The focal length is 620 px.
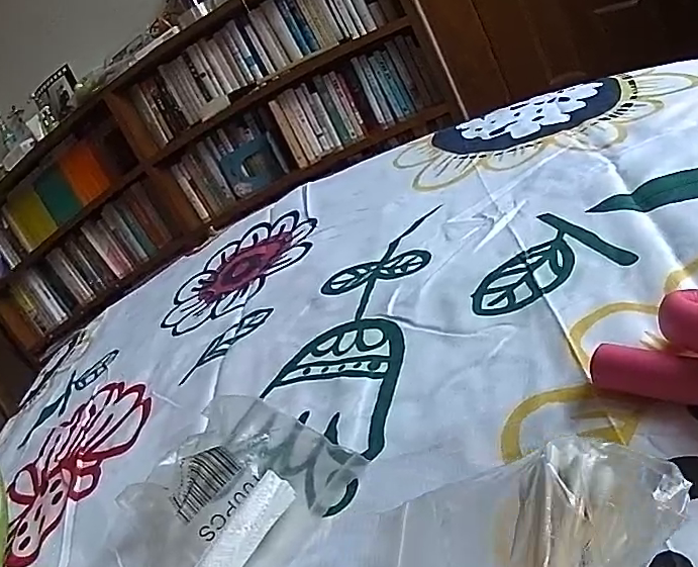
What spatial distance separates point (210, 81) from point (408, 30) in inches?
21.07

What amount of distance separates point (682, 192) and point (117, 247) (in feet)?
6.016

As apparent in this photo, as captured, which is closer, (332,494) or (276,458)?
(332,494)

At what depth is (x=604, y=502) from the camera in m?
0.112

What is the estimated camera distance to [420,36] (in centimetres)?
147.7

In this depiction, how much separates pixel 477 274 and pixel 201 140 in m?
1.556

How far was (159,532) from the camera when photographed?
0.853 ft

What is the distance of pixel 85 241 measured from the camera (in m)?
1.878

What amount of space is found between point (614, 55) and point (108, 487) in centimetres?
173.0

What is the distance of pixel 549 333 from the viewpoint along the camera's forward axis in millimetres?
231

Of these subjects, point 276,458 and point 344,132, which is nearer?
point 276,458

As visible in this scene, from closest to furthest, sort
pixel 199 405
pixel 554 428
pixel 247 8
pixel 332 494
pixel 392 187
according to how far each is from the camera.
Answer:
1. pixel 554 428
2. pixel 332 494
3. pixel 199 405
4. pixel 392 187
5. pixel 247 8

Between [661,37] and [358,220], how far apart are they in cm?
155.2

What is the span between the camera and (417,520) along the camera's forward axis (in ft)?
0.504

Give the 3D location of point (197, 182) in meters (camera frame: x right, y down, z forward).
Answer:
(-0.445, -0.304, 1.762)

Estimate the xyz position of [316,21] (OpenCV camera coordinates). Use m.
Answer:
(-0.125, -0.692, 1.550)

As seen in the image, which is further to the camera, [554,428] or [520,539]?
[554,428]

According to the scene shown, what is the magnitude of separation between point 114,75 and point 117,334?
1280mm

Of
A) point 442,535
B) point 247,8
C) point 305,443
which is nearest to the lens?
point 442,535

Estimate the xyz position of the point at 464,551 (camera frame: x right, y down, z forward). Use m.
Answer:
(0.025, 0.062, 0.133)

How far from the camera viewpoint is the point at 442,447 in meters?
0.208

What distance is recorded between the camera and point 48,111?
173.9 cm

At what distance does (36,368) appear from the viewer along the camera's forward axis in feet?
6.554
